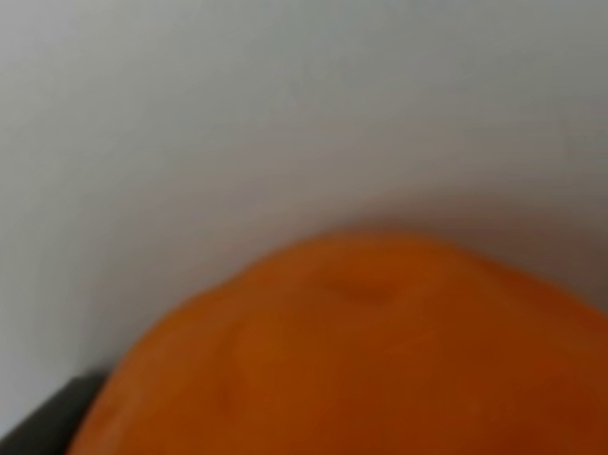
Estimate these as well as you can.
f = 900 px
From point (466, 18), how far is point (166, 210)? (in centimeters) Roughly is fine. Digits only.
5
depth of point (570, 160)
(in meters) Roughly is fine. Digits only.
0.12
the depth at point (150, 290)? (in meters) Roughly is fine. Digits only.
0.13
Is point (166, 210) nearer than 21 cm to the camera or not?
Yes.
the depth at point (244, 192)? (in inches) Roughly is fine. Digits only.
5
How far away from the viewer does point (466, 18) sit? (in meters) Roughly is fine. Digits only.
0.11
